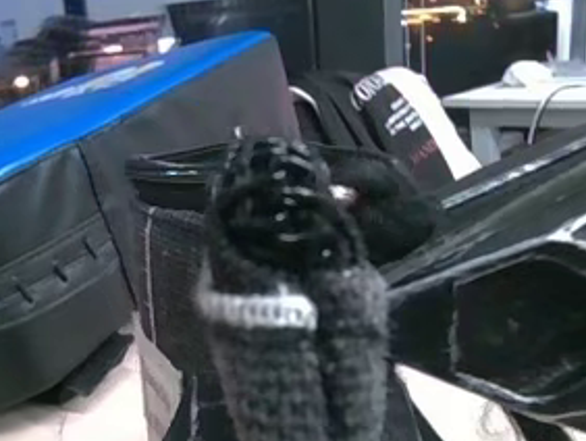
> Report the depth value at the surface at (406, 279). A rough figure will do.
7 centimeters
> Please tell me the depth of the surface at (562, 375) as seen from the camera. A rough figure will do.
7 centimeters
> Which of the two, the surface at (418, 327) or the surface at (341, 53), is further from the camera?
the surface at (341, 53)
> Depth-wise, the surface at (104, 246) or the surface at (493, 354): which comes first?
the surface at (493, 354)
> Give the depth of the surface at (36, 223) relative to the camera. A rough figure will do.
37 centimeters
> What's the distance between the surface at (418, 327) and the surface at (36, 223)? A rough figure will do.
32 centimeters
